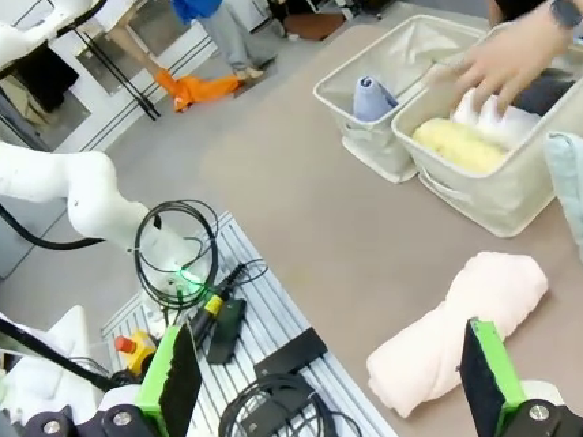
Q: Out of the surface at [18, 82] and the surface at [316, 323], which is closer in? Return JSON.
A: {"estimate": "surface at [316, 323]"}
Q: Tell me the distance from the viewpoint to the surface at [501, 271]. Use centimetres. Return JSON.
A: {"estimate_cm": 54}
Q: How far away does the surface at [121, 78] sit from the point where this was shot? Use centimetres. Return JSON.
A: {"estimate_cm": 415}
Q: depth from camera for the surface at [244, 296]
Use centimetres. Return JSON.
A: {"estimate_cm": 110}
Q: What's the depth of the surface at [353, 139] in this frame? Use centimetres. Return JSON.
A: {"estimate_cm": 92}
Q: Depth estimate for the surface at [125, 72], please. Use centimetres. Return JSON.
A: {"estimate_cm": 419}
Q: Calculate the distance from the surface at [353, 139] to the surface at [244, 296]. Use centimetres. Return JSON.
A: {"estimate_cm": 43}
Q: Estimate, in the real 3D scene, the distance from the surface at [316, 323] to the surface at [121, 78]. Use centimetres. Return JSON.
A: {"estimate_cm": 400}
